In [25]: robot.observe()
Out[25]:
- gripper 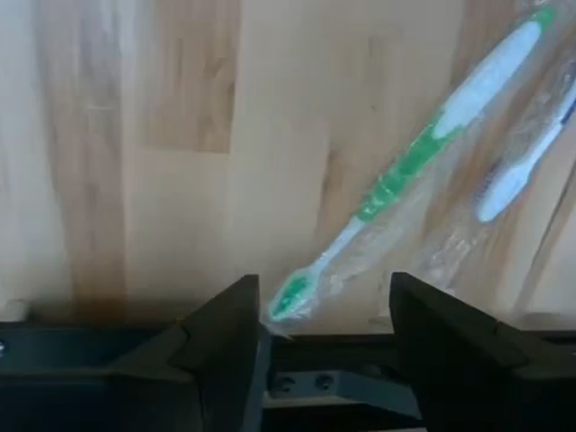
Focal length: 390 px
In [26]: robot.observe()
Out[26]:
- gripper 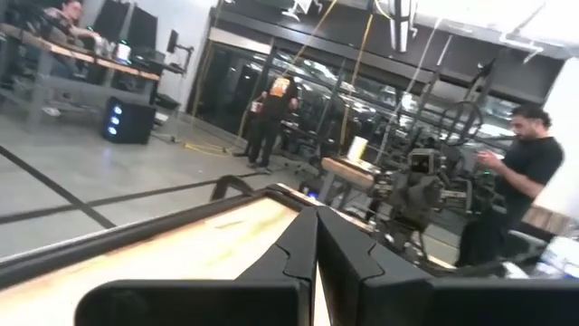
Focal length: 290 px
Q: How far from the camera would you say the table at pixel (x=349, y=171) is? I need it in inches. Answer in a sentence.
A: The camera is separated from the table at pixel (x=349, y=171) by 79.1 inches.
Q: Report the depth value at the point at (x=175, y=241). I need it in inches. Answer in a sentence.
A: The point at (x=175, y=241) lies at roughly 18.1 inches from the camera.
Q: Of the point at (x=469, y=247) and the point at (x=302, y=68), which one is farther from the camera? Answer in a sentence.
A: Of the point at (x=302, y=68) and the point at (x=469, y=247), the more distant from the viewpoint is the point at (x=302, y=68).
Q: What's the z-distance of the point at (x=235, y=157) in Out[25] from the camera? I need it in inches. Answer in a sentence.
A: The range from the camera to the point at (x=235, y=157) in Out[25] is 6.7 inches.
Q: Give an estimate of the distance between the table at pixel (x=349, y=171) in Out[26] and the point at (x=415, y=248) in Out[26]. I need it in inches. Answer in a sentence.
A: In the real scene, the table at pixel (x=349, y=171) in Out[26] and the point at (x=415, y=248) in Out[26] are separated by 49.8 inches, point to point.
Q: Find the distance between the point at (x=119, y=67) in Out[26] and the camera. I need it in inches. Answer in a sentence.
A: The point at (x=119, y=67) in Out[26] appears at a camera distance of 127.5 inches.
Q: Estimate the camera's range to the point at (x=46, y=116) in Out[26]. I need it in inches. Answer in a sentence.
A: The scene depth at the point at (x=46, y=116) in Out[26] is 126.8 inches.
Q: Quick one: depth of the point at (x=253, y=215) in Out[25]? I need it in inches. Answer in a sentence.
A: The camera is separated from the point at (x=253, y=215) in Out[25] by 7.2 inches.
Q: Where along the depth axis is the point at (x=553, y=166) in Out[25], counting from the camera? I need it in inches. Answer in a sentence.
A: The point at (x=553, y=166) in Out[25] appears at a camera distance of 7.9 inches.
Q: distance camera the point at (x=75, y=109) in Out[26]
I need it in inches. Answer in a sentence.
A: Seen from the camera, the point at (x=75, y=109) in Out[26] lies at a depth of 128.5 inches.
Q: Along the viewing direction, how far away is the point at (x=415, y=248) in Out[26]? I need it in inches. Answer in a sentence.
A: The point at (x=415, y=248) in Out[26] is at a depth of 29.8 inches.
